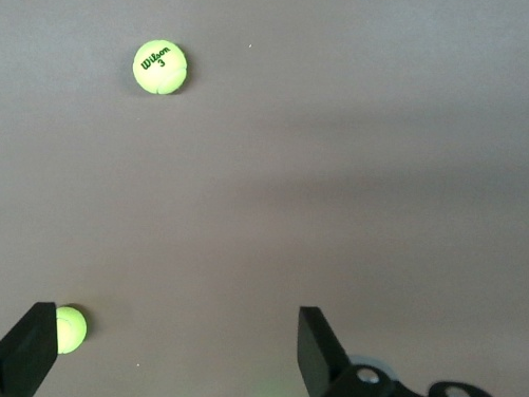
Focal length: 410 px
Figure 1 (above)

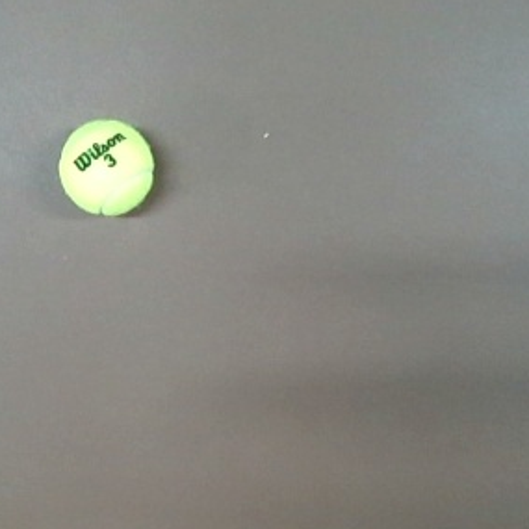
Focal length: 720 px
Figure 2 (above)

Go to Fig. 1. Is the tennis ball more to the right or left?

left

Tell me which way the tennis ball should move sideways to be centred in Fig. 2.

right

